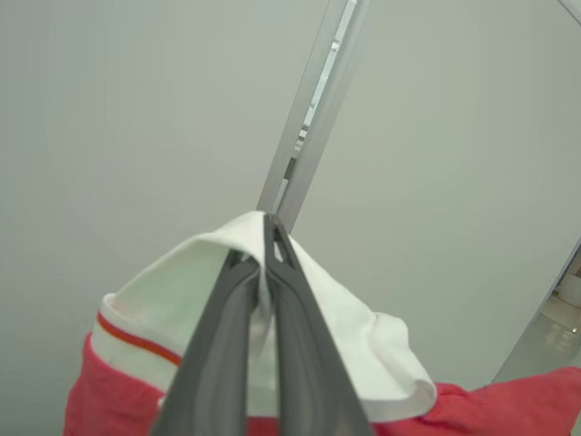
Work out how far the plain pale wall near <46, 122> is from the camera's viewpoint. I need it in centimetres. No need to be exact.

Approx. 34 centimetres.

Looking at this photo, what's the depth of the metal strip near <313, 114>? I need it in centimetres. No need to be exact.

Approx. 48 centimetres.

the depth at the spot at <563, 109>? I need it in centimetres. No need to be exact.

Approx. 70 centimetres.

What's the camera's distance to the spot at <468, 381>? I need it in centimetres. No need to be exact.

Approx. 92 centimetres.

Identify the one closer to the camera: the spot at <512, 155> or the spot at <71, 41>.

The spot at <71, 41>.

What's the range from the camera to the spot at <400, 70>? I need it in centimetres. No need to be exact.

Approx. 52 centimetres.

which of the spot at <28, 106> and the spot at <474, 161> does the camera see from farther away

The spot at <474, 161>.

